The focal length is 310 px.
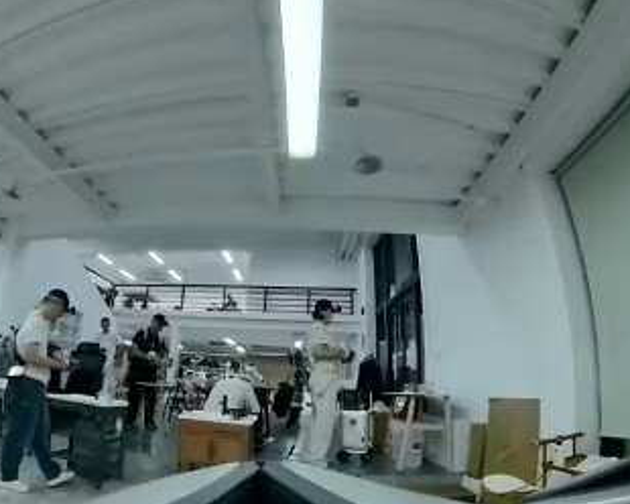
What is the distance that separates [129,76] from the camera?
67.26 inches

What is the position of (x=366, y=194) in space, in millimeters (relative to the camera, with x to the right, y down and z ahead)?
(515, -578, 3125)

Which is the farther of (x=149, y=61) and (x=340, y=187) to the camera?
(x=340, y=187)

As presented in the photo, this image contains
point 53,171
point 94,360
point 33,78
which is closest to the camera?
point 33,78

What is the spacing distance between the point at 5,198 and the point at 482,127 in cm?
474.5

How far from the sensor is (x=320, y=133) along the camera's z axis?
2.372 metres

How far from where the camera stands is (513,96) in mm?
1979

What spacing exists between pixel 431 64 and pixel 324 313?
7.146ft

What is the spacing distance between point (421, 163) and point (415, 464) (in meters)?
2.793

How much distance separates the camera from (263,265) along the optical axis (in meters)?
5.848

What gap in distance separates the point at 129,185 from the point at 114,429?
2402 millimetres

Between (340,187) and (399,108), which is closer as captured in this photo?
(399,108)

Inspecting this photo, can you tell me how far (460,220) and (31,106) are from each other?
395.9 cm

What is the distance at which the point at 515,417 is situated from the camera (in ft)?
6.626

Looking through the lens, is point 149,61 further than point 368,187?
No

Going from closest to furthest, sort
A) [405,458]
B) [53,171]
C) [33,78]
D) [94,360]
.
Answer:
1. [33,78]
2. [53,171]
3. [405,458]
4. [94,360]

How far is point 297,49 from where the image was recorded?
1.396m

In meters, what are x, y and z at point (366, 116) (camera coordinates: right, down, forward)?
(0.386, -0.981, 2.237)

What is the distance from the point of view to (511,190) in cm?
250.7

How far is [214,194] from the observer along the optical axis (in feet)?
9.913

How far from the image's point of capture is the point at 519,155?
2228 mm

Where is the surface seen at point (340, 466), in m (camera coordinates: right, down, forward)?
(0.309, 2.009, 2.498)

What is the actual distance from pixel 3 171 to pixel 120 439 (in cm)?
296.3
